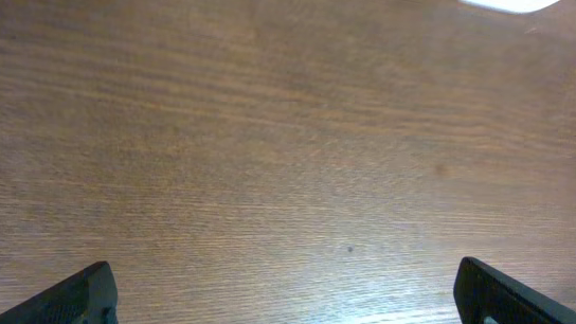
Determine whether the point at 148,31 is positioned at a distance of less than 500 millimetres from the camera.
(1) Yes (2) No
1
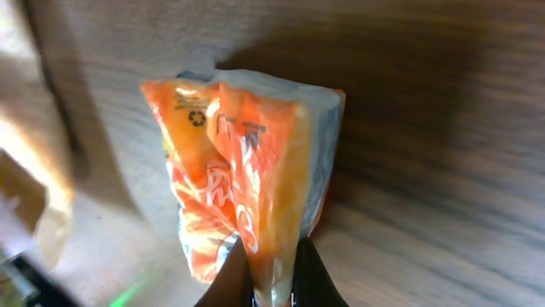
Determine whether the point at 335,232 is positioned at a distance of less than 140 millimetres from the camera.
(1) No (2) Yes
2
